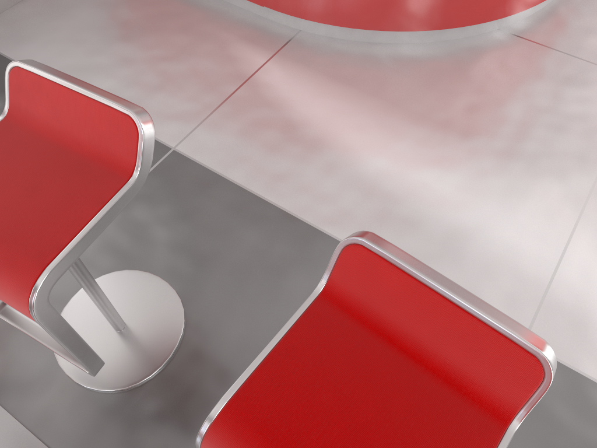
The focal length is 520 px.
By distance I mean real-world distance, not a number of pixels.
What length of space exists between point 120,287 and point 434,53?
178 cm

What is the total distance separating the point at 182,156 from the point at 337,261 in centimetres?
136

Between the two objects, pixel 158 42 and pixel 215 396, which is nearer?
pixel 215 396

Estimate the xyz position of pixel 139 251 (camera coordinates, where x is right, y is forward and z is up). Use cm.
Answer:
(-57, 186, -10)

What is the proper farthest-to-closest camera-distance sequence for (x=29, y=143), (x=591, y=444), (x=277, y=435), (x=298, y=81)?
1. (x=298, y=81)
2. (x=591, y=444)
3. (x=29, y=143)
4. (x=277, y=435)

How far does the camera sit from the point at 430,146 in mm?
2140

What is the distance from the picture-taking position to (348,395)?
0.84 meters

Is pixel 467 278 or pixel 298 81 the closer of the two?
pixel 467 278

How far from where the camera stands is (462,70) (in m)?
2.41

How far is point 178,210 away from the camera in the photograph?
196 centimetres

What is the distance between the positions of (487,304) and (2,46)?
103 inches

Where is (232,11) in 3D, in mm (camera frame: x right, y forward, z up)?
(-342, 2669, 1097)

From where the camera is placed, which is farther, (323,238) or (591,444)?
(323,238)

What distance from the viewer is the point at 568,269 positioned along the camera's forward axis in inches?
71.6

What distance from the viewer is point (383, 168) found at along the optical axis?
2.08 m

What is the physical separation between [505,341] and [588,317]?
1133 mm

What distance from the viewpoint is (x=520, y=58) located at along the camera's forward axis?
2454 mm

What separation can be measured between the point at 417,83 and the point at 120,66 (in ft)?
4.53

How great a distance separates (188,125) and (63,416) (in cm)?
122

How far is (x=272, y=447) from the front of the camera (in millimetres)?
802

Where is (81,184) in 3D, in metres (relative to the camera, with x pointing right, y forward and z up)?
(-0.46, 1.09, 0.08)

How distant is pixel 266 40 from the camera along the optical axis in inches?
99.8

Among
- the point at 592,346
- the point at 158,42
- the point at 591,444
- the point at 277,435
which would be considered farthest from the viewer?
the point at 158,42
